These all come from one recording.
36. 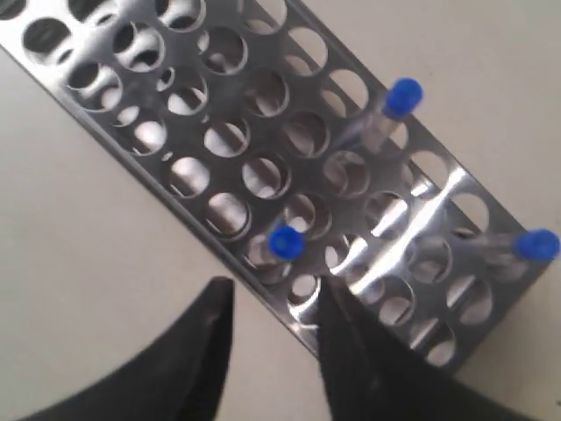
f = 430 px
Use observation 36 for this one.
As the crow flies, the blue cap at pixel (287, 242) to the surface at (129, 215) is 5.8in.
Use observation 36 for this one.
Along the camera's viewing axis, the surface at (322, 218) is 7.8in out.
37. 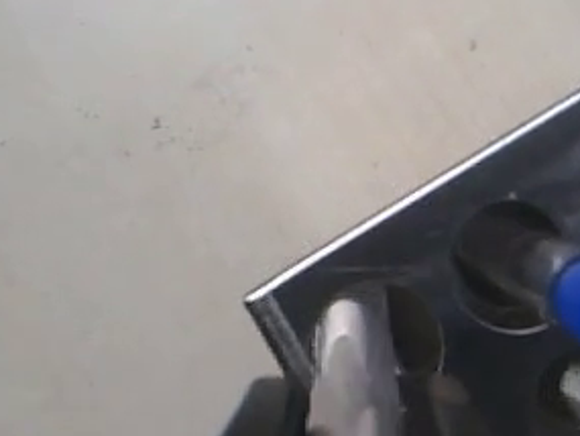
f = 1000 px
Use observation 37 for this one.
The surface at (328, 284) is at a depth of 6.4in.
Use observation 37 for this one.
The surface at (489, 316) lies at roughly 6.3in from the camera.
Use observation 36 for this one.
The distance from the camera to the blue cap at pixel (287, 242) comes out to 6.2in.
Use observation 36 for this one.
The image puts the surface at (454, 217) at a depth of 7.9in.
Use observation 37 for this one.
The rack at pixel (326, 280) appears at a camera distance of 6.4in.
